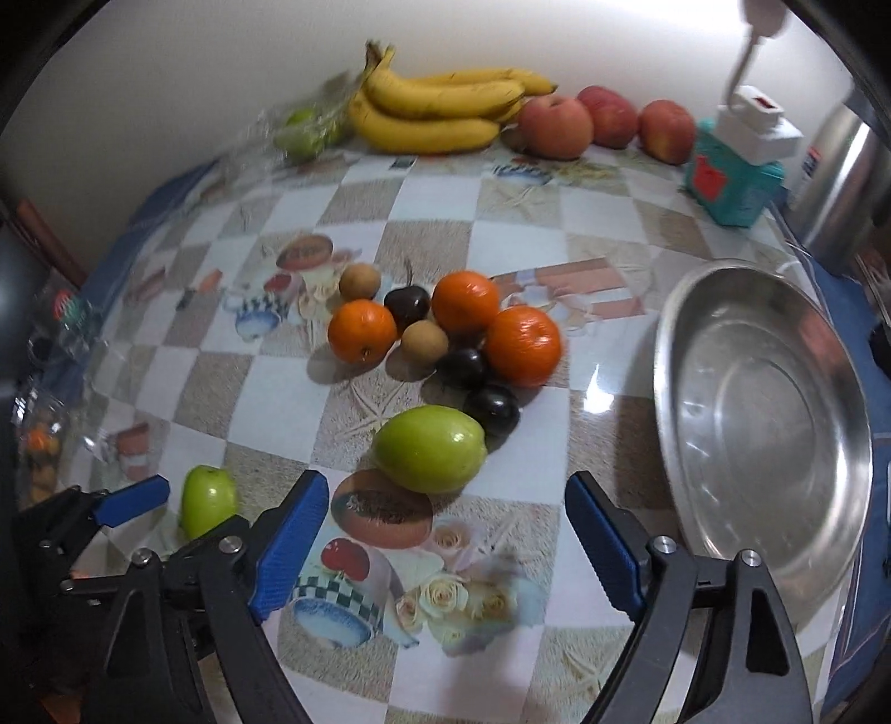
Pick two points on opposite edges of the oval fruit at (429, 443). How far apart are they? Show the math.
Physical size ≈ 3.9 cm
Opposite edges: (429, 405), (429, 493)
Size in the image = 493 − 405 = 88 px
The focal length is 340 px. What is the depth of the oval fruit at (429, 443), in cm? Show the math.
Distance from the camera = focal length × physical size ÷ size in the image = 340 × 3.9 ÷ 88 = 15.1 cm
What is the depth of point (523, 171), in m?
0.255
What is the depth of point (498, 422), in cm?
15.6
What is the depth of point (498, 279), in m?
0.209
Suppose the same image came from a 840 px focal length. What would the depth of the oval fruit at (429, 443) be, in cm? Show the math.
Distance from the camera = focal length × physical size ÷ size in the image = 840 × 3.9 ÷ 88 = 37.2 cm
